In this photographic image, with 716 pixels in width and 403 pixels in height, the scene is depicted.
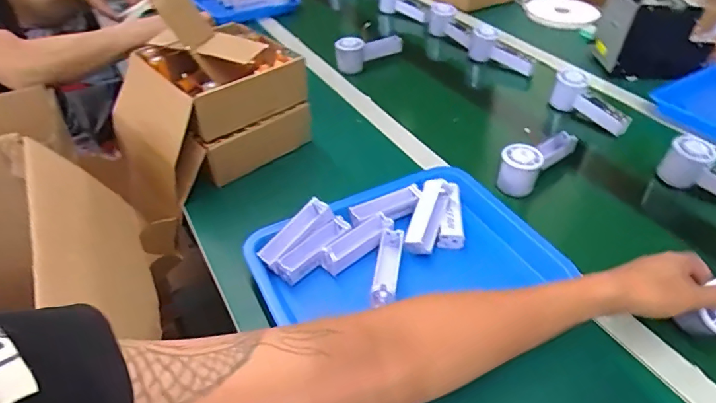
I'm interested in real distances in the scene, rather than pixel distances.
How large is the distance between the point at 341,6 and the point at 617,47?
3.148 feet

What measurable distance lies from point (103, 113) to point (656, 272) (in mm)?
1428

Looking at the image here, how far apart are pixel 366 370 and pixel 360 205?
1.060 feet

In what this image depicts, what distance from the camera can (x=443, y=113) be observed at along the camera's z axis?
120.4 centimetres

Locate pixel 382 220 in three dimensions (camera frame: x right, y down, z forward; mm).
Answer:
(32, 25, 617)

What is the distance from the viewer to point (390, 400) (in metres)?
0.345

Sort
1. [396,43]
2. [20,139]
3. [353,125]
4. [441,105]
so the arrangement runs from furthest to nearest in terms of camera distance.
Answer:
[441,105] → [396,43] → [353,125] → [20,139]

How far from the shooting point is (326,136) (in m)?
0.805

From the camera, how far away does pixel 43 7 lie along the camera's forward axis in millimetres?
1476

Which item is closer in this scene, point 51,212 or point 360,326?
point 360,326

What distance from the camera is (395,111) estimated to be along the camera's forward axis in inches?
46.35

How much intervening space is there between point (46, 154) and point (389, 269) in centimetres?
44.7

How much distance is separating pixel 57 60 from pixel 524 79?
3.270 ft

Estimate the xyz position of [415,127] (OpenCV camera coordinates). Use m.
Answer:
(0.150, -0.192, 1.233)

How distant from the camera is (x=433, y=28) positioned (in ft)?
3.959

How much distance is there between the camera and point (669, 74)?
100.5cm

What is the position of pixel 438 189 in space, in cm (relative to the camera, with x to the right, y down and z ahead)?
(10.6, -1.6, 62.8)

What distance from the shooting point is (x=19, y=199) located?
0.590m

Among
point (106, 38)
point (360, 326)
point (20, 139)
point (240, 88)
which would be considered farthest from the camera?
point (106, 38)

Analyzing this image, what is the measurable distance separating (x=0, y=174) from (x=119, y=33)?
50.1 centimetres

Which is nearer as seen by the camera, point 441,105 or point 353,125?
point 353,125

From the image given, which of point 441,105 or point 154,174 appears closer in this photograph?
point 154,174

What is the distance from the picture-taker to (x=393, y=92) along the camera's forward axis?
1126 millimetres
